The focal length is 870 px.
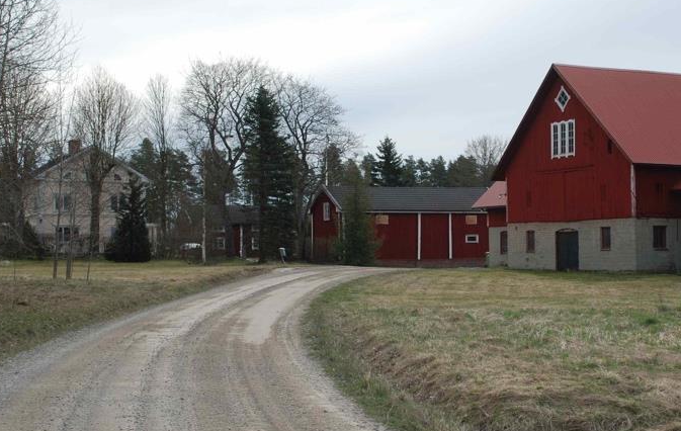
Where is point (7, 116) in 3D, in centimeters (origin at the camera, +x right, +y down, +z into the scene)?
(-926, -274, 2476)

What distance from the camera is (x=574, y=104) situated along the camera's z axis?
39.9 m

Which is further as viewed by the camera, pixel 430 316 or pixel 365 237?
pixel 365 237

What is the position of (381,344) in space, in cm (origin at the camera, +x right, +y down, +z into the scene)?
(73, 227, 1519)

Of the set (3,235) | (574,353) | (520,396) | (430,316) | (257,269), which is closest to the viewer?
(520,396)

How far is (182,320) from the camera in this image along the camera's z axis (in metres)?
20.8

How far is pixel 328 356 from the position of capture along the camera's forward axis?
48.4ft

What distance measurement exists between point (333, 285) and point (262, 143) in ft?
93.4

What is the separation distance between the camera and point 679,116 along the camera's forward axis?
3920 centimetres

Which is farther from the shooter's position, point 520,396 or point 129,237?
point 129,237

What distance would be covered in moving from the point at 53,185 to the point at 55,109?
11904mm

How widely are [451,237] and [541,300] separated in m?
36.7

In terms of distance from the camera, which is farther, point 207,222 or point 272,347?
point 207,222

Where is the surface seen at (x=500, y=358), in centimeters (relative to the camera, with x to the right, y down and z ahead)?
(227, 203, 1216)

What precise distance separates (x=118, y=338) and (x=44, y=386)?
5546 mm

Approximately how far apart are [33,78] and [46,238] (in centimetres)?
3985

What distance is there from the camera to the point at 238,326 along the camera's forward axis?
19.4 meters

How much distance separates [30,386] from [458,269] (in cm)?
3695

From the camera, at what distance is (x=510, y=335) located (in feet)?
48.9

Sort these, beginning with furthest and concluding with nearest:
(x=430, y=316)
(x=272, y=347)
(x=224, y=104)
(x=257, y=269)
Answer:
(x=224, y=104), (x=257, y=269), (x=430, y=316), (x=272, y=347)

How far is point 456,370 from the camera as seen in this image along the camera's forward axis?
11417mm

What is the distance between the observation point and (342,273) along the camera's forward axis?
41.4 meters

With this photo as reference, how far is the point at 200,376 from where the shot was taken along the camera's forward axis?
40.8 ft
